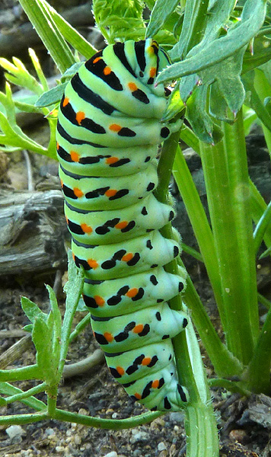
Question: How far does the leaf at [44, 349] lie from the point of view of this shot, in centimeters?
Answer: Approximately 8.6 centimeters.

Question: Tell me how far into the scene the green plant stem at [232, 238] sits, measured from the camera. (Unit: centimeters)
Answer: Approximately 11.4 centimeters.

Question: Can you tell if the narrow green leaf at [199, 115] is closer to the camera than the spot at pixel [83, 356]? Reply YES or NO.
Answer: YES.

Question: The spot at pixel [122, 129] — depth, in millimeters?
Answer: Approximately 92 millimeters.

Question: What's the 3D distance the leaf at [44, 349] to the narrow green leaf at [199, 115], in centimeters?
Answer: Approximately 3.0 centimeters.

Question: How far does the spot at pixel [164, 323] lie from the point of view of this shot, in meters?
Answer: Approximately 0.099 meters.

